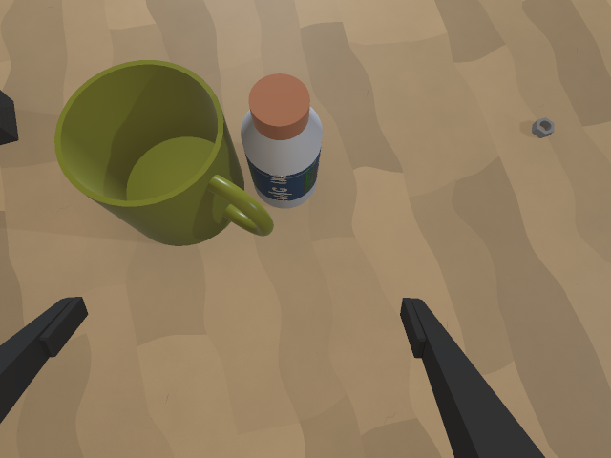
1. I'm aiming for the mug: left or right from here?
Left.
2. I'm aiming for the surface at [53, 178]: left or right from here?
Left.
3. I'm aiming for the nut: left or right from here?
Right.
4. I'm aiming for the surface at [218, 397]: left or right from here?
Left.
5. I'm aiming for the surface at [516, 73]: left or right from here?
Right.
6. What is the fingertip distance to the bottle, in meters?
0.105 m.
7. image from the wrist: is it up or down to get on the surface at [516, 73]
Up.
